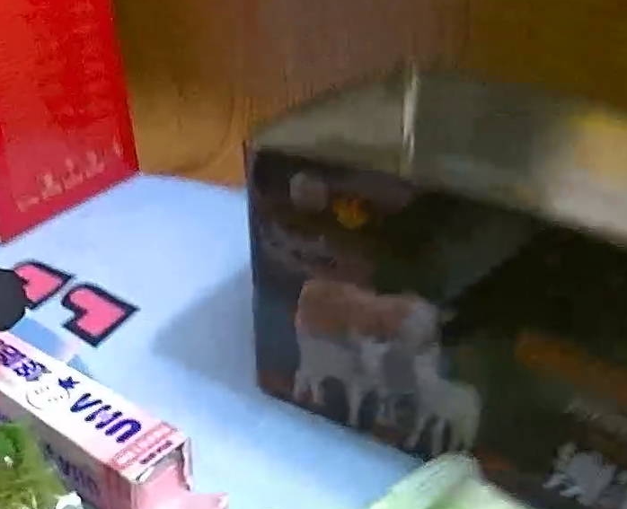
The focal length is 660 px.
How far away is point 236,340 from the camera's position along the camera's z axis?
23.1 cm

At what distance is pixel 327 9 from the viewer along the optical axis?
334 millimetres

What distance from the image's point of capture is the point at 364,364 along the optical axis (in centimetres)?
18.0

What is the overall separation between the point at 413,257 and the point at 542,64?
0.619 feet

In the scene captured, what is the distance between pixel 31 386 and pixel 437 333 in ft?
0.361

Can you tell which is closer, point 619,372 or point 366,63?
point 619,372

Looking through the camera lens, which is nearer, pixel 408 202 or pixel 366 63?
pixel 408 202

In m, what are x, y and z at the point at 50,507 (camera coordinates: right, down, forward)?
(-0.062, 0.061, 0.144)

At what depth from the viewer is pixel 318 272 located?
174 millimetres

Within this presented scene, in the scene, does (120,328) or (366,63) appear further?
(366,63)

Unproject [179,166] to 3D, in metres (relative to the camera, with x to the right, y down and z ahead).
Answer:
(-0.074, -0.051, 0.372)

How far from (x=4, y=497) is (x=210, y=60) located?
0.971 ft

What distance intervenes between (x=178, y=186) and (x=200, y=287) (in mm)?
101

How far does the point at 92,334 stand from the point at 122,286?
32 mm

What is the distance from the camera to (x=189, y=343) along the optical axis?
9.02 inches

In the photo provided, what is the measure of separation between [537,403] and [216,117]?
0.286 meters

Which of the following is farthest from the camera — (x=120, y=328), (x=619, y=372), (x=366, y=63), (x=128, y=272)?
(x=366, y=63)

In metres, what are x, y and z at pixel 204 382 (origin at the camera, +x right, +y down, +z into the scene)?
(-0.035, 0.041, 0.211)

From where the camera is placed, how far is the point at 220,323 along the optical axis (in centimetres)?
23.9

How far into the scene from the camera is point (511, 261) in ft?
0.478

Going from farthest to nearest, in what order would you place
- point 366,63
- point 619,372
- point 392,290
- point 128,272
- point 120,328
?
point 366,63 > point 128,272 > point 120,328 > point 392,290 > point 619,372

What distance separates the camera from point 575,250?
13.7 cm

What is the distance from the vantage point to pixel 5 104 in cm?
28.5
